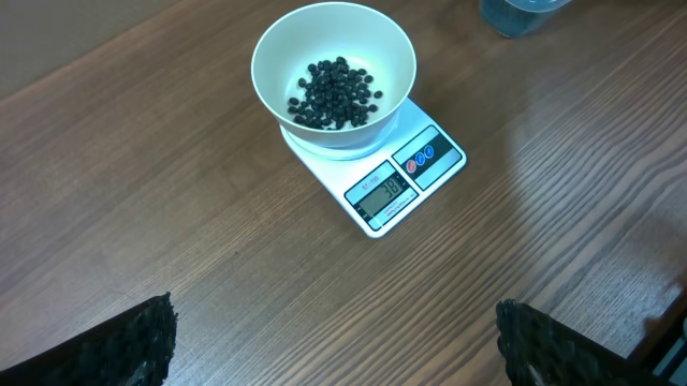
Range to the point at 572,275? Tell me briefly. The point at 572,275 has a depth from the camera of 37.7 centimetres.
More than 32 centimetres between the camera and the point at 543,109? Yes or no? yes
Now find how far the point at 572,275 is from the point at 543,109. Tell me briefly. The Euclidean distance from the point at 543,109 to the point at 572,275 measures 21.1 centimetres.
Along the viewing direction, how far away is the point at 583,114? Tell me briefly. The depth of the point at 583,114 is 44.6 centimetres.
